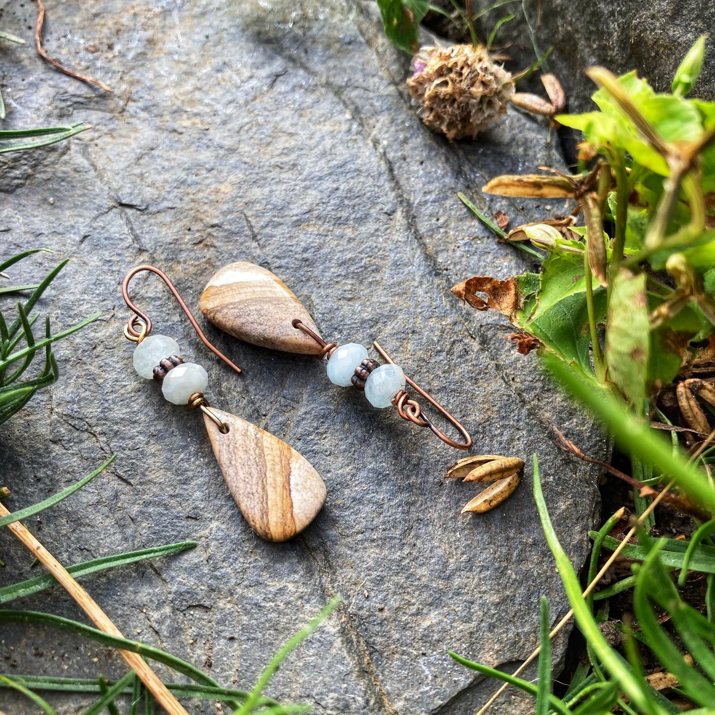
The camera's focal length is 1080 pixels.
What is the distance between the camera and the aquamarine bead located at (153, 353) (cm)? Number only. 19.4
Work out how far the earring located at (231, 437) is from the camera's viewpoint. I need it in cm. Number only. 18.8
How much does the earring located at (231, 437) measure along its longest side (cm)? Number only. 5.2
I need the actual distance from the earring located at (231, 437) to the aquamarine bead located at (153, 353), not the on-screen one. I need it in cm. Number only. 2.1
